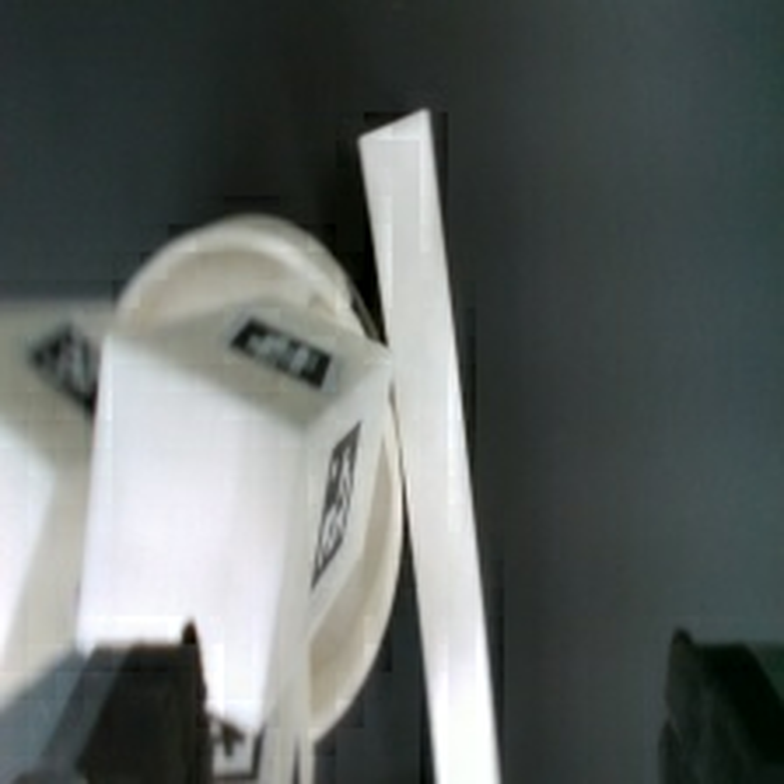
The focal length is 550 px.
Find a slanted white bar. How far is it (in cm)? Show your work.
Pixel: (397, 166)
Endpoints: (404, 454), (463, 447)
Size in pixels = √((463 − 404)² + (454 − 447)²) = 59 px
Actual size ≈ 1.9 cm
Depth = focal length × actual size ÷ size in pixels = 550 × 1.9 ÷ 59 = 17.7 cm
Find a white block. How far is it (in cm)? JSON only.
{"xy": [239, 446], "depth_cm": 9.9}
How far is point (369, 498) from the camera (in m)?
0.161
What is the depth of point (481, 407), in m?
0.206
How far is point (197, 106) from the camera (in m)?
0.187
